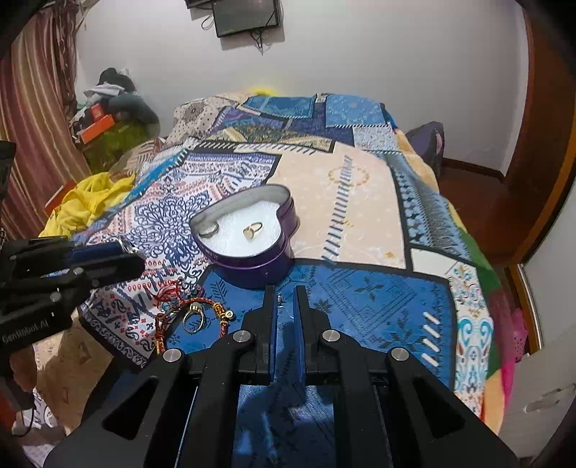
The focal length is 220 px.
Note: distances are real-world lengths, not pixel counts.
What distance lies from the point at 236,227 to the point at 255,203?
0.111 ft

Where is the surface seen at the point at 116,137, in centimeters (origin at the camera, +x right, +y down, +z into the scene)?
(-120.4, -74.1, 117.7)

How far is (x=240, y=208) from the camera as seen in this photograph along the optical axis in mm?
225

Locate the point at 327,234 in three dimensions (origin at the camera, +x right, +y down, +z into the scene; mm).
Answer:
(43, -4, 199)

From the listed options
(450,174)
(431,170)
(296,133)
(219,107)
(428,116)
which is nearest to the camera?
(296,133)

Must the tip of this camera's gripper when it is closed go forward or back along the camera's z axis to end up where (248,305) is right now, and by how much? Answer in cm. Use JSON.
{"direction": "forward", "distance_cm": 3.3}

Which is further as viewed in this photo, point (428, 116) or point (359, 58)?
point (428, 116)

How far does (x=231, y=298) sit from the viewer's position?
0.169m

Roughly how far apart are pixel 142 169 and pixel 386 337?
2.798 feet

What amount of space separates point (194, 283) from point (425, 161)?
1.372 m

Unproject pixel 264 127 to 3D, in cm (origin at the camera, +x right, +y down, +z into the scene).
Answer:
(-3.2, -21.4, 39.5)

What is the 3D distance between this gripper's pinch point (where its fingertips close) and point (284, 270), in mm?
43

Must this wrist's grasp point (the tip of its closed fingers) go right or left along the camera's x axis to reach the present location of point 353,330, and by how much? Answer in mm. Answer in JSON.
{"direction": "right", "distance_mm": 46}

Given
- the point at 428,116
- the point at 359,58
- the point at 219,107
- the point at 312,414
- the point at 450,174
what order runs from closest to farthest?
the point at 312,414, the point at 219,107, the point at 359,58, the point at 428,116, the point at 450,174

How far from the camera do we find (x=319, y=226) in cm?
21.0

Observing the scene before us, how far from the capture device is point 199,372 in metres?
0.062

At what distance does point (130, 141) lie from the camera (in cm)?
131.0

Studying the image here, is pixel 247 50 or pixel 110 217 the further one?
pixel 247 50

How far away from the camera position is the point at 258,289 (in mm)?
172

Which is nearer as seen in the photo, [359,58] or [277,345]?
[277,345]

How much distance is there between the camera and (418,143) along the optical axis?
3.541 ft

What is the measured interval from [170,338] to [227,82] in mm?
1586

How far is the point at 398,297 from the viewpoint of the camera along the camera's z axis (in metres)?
0.138

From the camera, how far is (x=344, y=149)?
0.338 meters

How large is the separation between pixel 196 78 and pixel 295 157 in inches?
57.82

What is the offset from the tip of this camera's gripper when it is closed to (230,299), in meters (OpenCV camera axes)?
(-0.041, 0.012, 0.039)

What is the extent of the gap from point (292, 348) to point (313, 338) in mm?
63
